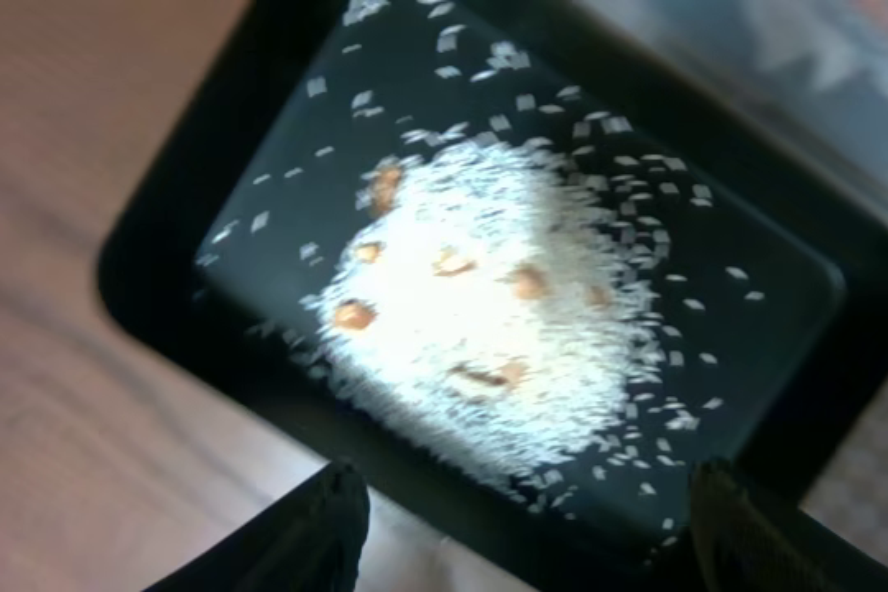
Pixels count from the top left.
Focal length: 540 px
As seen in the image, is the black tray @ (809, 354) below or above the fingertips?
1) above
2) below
1) above
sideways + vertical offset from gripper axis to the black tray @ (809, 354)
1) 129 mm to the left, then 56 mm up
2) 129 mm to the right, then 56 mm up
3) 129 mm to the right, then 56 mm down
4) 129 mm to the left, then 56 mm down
3) 129 mm to the right, then 56 mm down
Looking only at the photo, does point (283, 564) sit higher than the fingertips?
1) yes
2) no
2) no
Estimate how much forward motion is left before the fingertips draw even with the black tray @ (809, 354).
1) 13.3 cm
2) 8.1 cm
1) 13.3 cm
